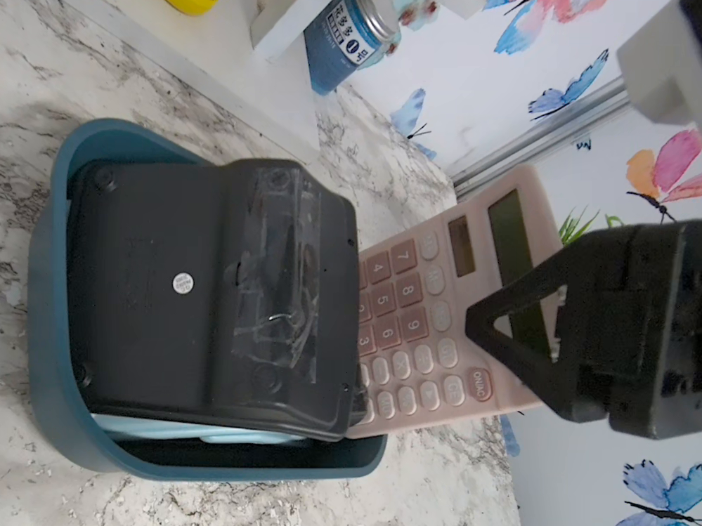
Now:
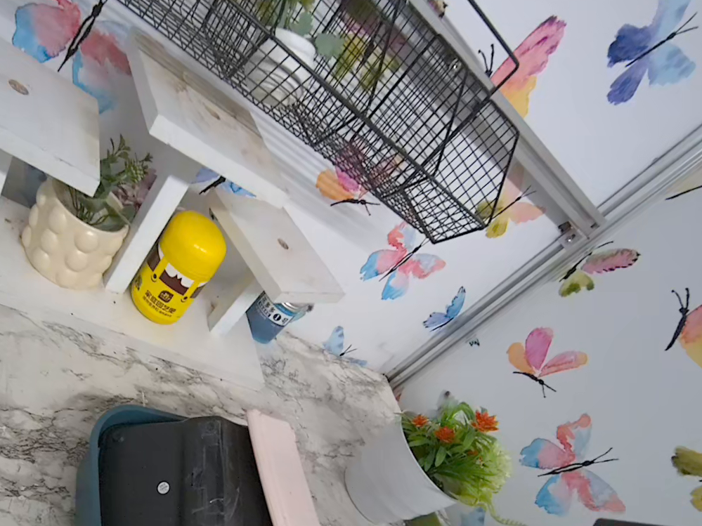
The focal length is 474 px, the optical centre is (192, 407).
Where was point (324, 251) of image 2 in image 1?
out of view
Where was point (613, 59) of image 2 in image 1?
out of view
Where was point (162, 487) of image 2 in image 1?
[181, 282]
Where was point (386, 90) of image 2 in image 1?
out of view
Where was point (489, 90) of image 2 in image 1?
out of view
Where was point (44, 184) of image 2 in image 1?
out of view
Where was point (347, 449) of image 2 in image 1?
hidden
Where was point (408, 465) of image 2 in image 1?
hidden
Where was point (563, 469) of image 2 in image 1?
hidden
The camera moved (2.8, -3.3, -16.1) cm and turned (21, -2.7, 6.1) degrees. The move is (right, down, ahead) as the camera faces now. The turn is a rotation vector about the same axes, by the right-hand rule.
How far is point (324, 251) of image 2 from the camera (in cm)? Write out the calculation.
In image 1: out of view, so can't triangulate
Depth ~ 73.2 cm
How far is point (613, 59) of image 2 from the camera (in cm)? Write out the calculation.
In image 1: out of view, so can't triangulate
Depth ~ 57.0 cm
